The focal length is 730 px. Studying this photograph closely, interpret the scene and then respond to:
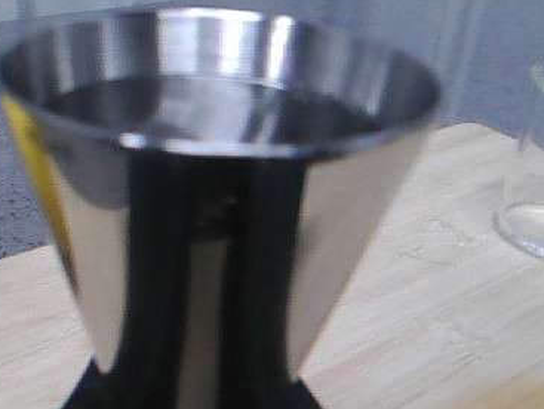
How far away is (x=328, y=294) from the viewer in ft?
0.247

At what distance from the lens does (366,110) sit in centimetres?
9.0

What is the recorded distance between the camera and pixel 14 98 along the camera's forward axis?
0.065 metres

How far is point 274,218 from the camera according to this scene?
0.065 meters

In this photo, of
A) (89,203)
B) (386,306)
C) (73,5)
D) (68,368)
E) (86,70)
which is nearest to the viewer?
(89,203)

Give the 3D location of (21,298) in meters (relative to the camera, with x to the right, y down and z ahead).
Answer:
(-0.078, 0.029, 0.221)

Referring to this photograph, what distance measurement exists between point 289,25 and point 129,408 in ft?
0.172

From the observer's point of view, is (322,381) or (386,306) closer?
(322,381)

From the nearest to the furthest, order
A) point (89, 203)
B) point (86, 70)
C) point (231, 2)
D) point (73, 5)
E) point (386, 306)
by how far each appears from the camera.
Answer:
point (89, 203) < point (86, 70) < point (386, 306) < point (73, 5) < point (231, 2)

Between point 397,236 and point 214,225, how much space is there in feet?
0.739

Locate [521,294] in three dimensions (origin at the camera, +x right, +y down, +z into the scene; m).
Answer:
(0.083, 0.030, 0.258)

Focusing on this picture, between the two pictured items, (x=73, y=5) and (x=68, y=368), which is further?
(x=73, y=5)

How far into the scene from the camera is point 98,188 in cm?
6.2

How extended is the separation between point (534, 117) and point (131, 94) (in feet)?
0.679

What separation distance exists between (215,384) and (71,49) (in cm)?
4.5

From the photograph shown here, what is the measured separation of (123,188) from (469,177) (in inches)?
11.39

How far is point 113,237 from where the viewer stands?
0.217 feet

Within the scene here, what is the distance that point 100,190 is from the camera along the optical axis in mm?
62

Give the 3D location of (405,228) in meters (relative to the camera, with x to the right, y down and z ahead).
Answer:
(0.051, 0.009, 0.289)

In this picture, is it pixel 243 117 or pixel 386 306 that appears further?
pixel 386 306

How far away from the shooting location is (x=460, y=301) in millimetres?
250

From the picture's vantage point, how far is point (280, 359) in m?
0.077

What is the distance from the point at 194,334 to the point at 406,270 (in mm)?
199
